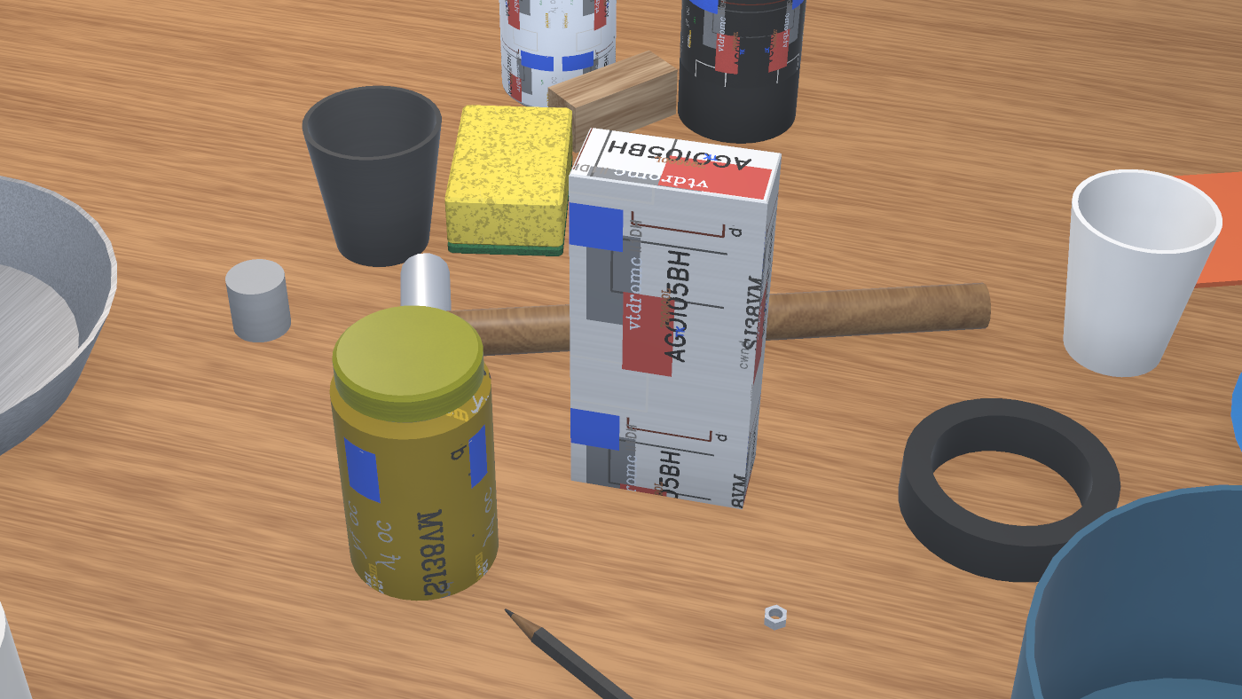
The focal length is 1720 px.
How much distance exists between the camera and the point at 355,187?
929mm

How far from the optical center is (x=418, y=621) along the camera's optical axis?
771 millimetres

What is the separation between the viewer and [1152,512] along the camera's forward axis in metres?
0.677

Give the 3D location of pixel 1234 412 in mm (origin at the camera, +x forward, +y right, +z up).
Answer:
(865, 309, -32)

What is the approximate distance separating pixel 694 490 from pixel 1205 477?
0.255 m

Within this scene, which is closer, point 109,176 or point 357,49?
point 109,176

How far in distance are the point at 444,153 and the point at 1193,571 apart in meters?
0.541

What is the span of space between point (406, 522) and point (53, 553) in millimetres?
183

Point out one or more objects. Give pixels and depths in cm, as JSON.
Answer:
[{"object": "box", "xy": [669, 313], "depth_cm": 76.1}, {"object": "jar", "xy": [415, 451], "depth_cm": 71.4}]

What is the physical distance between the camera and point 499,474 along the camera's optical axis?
0.845m

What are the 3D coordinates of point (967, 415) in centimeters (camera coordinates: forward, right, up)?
(84.7, 17.1, -3.3)

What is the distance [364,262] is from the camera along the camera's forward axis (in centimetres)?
97.2

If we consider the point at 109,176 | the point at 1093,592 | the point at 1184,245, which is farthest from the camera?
the point at 109,176

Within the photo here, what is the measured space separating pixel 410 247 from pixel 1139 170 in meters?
0.398

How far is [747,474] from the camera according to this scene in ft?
2.702

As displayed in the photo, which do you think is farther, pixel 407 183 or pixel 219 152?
pixel 219 152

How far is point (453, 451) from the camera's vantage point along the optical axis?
2.371ft

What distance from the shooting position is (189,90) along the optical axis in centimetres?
111.7
